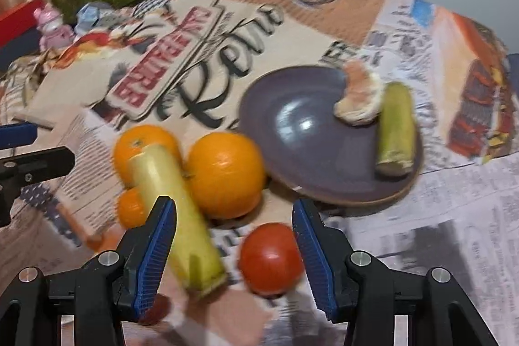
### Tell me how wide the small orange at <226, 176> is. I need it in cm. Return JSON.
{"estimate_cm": 5.5}

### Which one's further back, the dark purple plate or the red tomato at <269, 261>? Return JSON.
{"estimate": "dark purple plate"}

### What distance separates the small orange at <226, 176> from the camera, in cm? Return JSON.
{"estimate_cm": 19.0}

